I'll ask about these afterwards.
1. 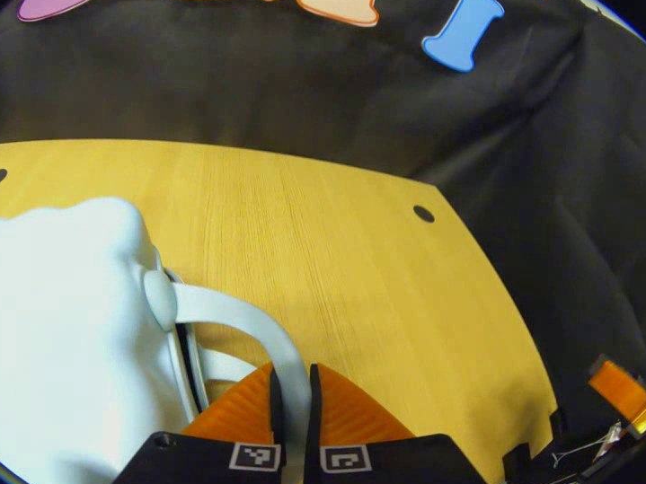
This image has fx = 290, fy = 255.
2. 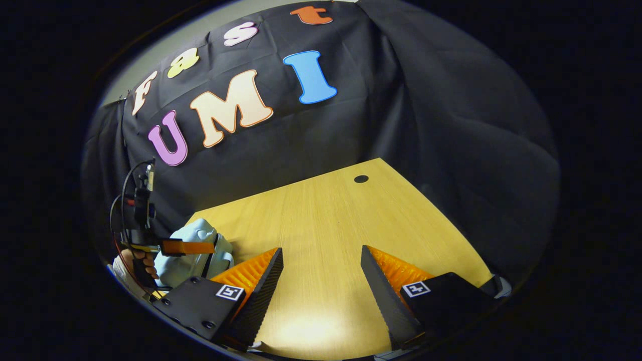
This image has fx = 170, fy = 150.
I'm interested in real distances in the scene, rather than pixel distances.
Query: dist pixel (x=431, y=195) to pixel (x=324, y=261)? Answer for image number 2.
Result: 80.0 centimetres
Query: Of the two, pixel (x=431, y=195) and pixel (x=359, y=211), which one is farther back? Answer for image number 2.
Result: pixel (x=431, y=195)
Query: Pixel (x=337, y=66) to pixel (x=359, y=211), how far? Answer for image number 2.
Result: 68.7 centimetres
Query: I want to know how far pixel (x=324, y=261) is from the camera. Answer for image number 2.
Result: 35.7 centimetres
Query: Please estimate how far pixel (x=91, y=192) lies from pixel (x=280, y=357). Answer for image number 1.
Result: 36.5 centimetres
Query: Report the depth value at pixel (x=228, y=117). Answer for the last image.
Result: 58.3 centimetres
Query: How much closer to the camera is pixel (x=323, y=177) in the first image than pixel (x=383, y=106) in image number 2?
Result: 10.9 centimetres
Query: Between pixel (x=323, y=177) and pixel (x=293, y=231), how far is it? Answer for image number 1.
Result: 18.4 centimetres
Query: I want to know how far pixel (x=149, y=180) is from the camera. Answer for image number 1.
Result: 35.2 centimetres
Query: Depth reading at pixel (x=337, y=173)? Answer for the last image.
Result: 75.5 centimetres
